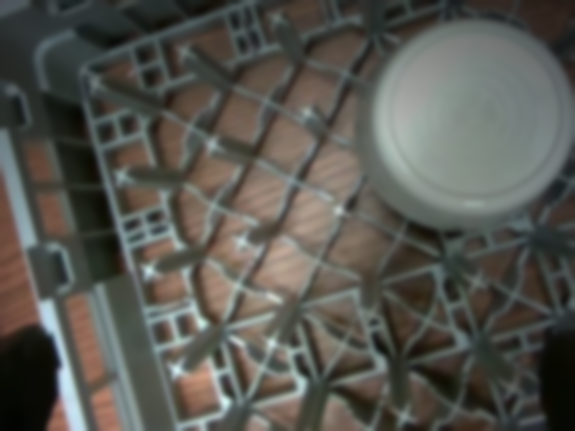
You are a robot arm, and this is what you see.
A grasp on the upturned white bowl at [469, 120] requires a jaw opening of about 11 cm.
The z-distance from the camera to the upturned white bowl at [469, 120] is 25 cm.
